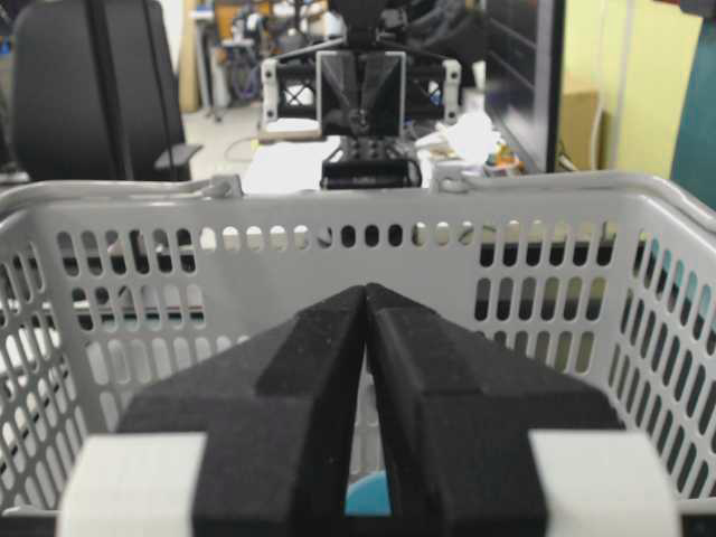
Of the spot at pixel x=546, y=405 and the spot at pixel x=131, y=103, the more remote from the camera is the spot at pixel x=131, y=103.
The distance of the spot at pixel x=84, y=110 from the spot at pixel x=459, y=476 is about 1626 millimetres.
Looking through the camera, the spot at pixel x=602, y=424 is about 81 millimetres away.
Measured from the camera, the farther of the spot at pixel x=495, y=482 and the spot at pixel x=84, y=110 is the spot at pixel x=84, y=110.
